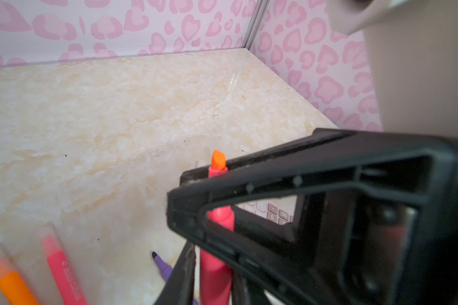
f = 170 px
Question: Suppose the pink pen at 63,274 stays put and the purple pen at 165,268 is blown away from it. Would the purple pen at 165,268 drift to the right in the photo?
[A] no
[B] yes
Answer: [B] yes

Question: Turned a quarter turn clockwise, would the purple pen at 165,268 sit above the cap at 50,245 in the picture?
[A] no
[B] yes
Answer: [A] no

Question: With pixel x increasing to the right, is the image centre's x minus the pink pen at 63,274's x-coordinate negative or positive?
[A] positive
[B] negative
Answer: [A] positive

